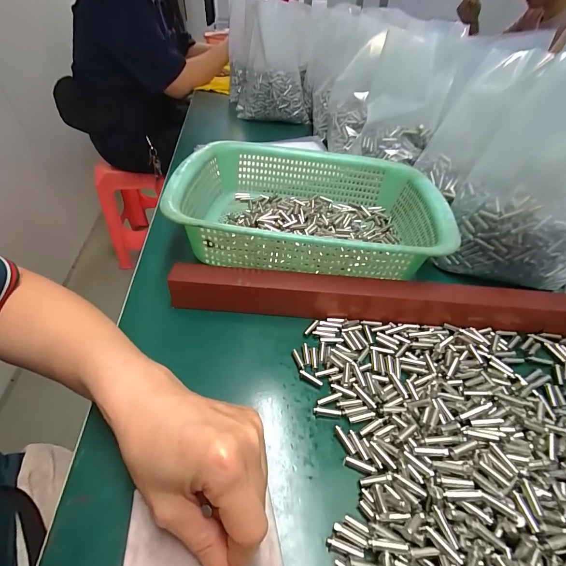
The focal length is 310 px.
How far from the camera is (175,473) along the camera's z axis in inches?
6.07

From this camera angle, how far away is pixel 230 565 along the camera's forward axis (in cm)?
15.6

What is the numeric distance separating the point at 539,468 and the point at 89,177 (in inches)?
64.25

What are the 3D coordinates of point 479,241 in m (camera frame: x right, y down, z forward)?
(0.208, -0.044, 0.326)

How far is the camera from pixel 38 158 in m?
1.378

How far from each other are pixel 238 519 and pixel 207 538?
0.105 ft

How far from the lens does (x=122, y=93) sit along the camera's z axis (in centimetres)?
100.8

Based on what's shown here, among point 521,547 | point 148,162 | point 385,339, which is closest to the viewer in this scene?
point 521,547

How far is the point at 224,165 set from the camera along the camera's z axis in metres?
0.445

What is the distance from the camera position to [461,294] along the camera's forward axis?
11.62 inches

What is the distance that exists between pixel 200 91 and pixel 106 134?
371 mm

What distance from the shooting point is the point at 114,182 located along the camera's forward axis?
128.6 centimetres

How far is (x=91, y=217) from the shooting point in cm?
146.2

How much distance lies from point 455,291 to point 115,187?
139.8 cm

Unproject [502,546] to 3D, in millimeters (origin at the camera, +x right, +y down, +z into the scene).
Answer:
(122, 146, 171)

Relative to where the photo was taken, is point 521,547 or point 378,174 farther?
point 378,174

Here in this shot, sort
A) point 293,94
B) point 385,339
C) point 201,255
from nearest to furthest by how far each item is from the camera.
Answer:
point 385,339
point 201,255
point 293,94

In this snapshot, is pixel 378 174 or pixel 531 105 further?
pixel 378 174

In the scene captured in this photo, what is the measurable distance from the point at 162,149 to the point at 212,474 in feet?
3.926

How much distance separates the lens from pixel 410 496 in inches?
7.52

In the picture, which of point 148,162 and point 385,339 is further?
point 148,162

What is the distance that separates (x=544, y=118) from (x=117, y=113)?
117.6cm

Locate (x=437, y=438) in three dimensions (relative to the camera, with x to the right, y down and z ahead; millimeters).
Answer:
(105, 106, 209)
